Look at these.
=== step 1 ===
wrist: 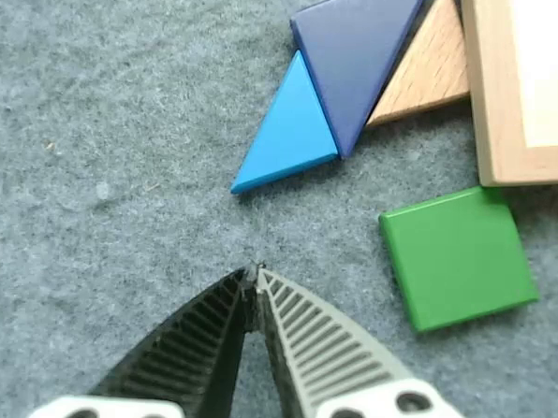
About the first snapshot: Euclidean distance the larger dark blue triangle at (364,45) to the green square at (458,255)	3 in.
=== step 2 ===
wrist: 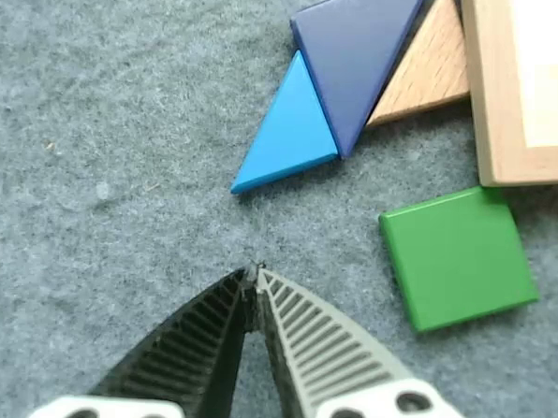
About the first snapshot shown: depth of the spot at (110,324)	5 in.
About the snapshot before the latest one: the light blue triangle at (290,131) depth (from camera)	5 in.
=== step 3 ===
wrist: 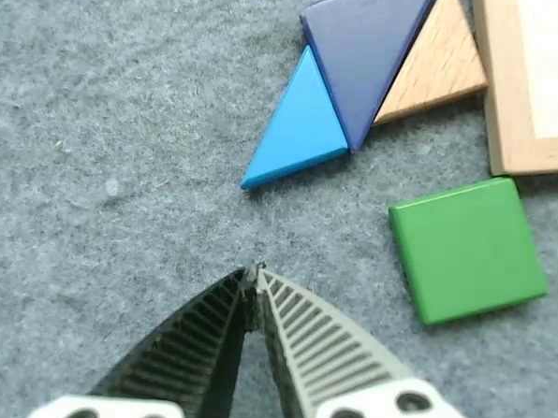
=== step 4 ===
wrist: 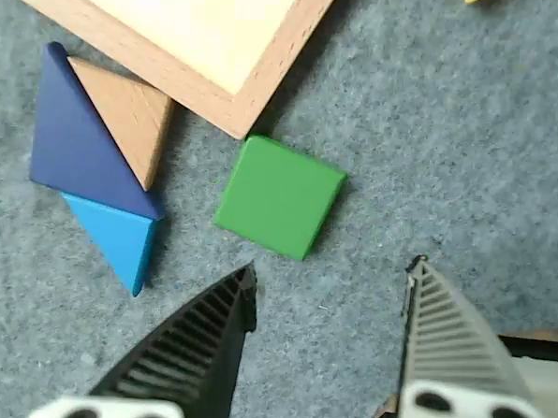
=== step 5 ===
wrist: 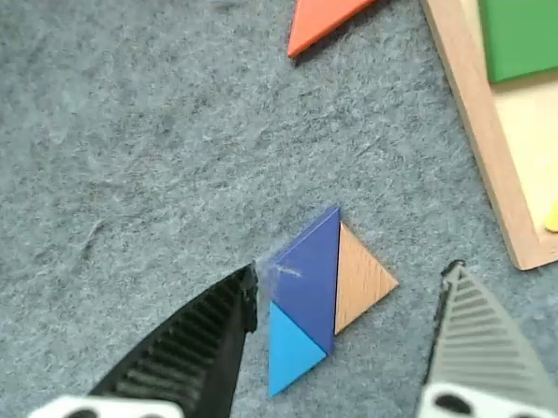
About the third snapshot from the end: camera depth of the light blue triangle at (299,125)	5 in.
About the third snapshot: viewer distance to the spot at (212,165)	5 in.
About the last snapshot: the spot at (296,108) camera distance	7 in.
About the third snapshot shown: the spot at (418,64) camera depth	5 in.
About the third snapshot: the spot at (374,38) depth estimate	5 in.
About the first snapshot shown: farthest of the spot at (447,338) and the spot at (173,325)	The spot at (447,338).
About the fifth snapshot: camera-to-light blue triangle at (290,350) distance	7 in.
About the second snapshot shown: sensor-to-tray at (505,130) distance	5 in.
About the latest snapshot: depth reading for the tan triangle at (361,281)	7 in.
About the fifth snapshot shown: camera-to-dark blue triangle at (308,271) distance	7 in.
